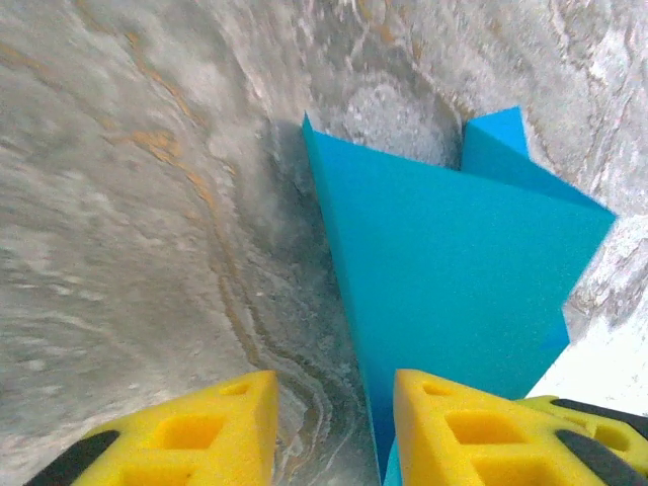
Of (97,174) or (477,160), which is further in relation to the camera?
(477,160)

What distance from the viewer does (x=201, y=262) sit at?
0.103 metres

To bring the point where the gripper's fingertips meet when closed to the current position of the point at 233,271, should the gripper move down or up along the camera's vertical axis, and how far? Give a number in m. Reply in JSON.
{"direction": "up", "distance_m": 0.027}

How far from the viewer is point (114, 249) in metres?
0.090

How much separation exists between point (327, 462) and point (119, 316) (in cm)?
9.9

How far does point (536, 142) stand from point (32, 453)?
22.3 centimetres

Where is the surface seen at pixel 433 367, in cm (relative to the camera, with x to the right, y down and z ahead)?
(3.3, 3.9, 12.5)

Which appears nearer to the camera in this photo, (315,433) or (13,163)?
(13,163)

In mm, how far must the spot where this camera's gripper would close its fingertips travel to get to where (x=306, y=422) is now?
54

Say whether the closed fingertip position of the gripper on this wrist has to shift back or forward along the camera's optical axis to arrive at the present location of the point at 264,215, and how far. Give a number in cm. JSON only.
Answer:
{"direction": "forward", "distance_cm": 1.9}

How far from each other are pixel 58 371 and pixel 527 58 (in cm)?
20.6

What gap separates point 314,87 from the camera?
11.3 centimetres

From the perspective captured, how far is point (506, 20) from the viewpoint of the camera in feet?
0.530

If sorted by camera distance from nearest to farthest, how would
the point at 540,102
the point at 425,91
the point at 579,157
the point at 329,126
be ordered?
the point at 329,126
the point at 425,91
the point at 540,102
the point at 579,157

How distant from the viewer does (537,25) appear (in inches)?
6.92

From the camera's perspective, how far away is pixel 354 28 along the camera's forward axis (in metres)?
0.117

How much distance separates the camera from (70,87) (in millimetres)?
79

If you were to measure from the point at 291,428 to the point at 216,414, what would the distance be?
0.073 metres

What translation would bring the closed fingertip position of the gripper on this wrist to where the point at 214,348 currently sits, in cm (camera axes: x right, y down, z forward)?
(-3.3, -0.6, 1.8)

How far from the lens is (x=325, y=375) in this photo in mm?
139

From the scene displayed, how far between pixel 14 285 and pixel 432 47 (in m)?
0.140

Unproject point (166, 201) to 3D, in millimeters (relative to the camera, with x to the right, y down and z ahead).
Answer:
(-39, -10, 94)

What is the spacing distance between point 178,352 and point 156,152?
51 millimetres

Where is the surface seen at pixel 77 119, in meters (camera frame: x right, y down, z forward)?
(-0.051, -0.025, 0.080)

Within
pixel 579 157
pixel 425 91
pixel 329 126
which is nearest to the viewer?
pixel 329 126

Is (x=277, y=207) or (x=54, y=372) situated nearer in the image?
(x=54, y=372)

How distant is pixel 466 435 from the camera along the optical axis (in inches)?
2.80
